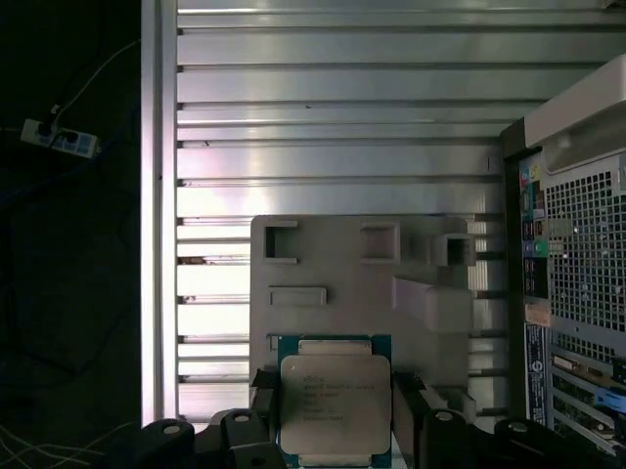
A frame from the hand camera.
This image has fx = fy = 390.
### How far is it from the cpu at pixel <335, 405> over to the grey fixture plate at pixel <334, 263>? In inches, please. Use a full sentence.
The distance of the cpu at pixel <335, 405> from the grey fixture plate at pixel <334, 263> is about 9.7 inches.

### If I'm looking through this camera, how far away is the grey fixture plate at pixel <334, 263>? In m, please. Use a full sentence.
The grey fixture plate at pixel <334, 263> is at a depth of 0.386 metres.

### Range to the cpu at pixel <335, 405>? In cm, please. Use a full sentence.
The range from the camera to the cpu at pixel <335, 405> is 14.3 centimetres.

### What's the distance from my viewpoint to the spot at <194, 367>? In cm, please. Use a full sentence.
From the lens, the spot at <194, 367> is about 38.8 centimetres away.

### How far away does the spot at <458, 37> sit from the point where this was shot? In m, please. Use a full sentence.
The estimated depth of the spot at <458, 37> from the camera is 0.403 metres.

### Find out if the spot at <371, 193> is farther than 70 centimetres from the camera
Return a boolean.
False

